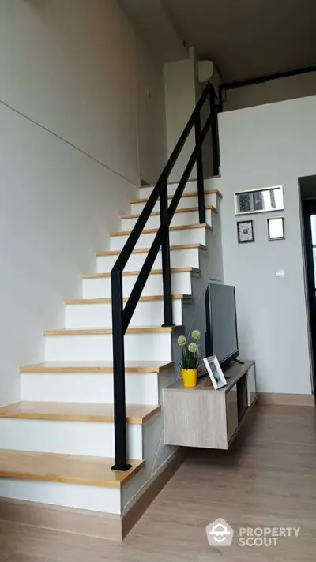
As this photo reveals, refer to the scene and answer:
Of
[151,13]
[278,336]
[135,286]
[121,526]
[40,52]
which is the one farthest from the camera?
[151,13]

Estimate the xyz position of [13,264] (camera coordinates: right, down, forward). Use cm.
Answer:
(-82, -10, 247)

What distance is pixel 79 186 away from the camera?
3299mm

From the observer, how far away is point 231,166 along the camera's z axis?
13.6ft

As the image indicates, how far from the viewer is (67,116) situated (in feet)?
10.5

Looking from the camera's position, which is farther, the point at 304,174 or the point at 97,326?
the point at 304,174

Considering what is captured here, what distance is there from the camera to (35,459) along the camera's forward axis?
6.60ft

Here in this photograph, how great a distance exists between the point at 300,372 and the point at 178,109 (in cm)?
361

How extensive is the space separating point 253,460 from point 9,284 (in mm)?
1719

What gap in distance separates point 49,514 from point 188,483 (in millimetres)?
744

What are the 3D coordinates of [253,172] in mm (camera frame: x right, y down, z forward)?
(896, -1014, 4070)

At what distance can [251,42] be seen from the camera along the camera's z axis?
5.40 m

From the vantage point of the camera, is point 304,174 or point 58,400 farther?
point 304,174

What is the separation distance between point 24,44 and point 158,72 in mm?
3058

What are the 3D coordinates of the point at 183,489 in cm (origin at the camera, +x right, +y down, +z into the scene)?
(13, 105, 218)

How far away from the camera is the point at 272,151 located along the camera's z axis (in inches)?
158

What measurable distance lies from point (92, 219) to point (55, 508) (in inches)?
85.9

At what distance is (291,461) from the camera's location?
2.48 m

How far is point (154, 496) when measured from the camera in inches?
82.0

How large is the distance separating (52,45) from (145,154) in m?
1.87

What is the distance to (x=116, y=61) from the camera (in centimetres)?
421

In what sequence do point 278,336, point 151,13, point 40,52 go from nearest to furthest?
point 40,52
point 278,336
point 151,13

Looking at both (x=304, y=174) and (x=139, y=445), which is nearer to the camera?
(x=139, y=445)
